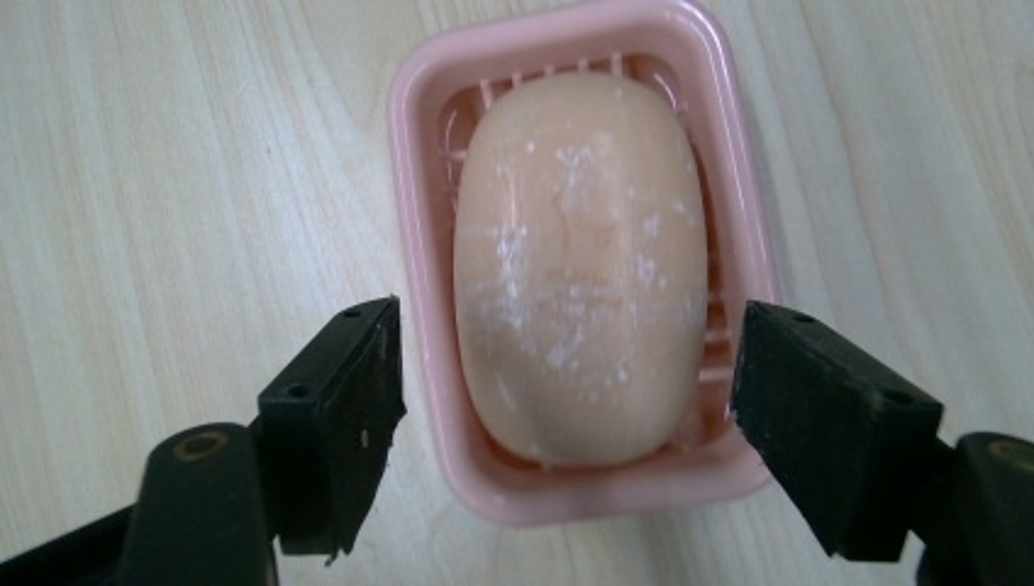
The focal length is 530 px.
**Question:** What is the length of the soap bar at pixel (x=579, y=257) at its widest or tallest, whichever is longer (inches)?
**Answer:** 3.5 in

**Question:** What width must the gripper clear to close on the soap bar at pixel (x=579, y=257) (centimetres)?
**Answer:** 5.7 cm

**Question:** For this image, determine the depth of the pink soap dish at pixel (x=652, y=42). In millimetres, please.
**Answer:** 129 mm

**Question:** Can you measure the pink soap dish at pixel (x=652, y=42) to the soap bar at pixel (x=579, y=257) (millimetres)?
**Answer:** 59 mm

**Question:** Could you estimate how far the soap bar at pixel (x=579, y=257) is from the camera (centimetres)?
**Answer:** 11.4 cm

